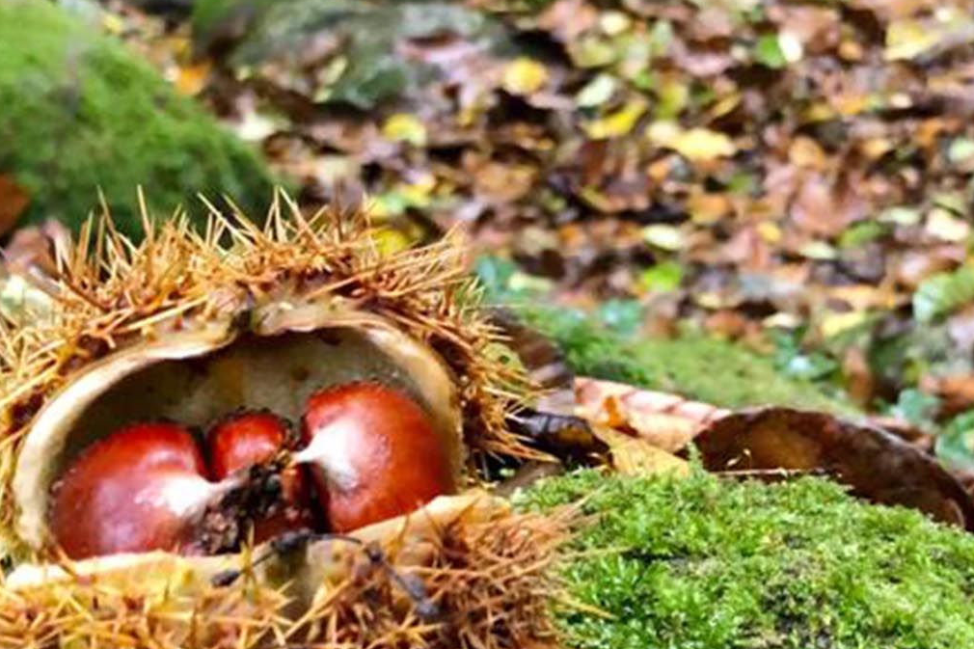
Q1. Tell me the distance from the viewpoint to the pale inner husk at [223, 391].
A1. ~30.3cm

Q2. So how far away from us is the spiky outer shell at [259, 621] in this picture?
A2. ~25.4cm

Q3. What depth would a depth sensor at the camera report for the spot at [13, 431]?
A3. ~28.4cm

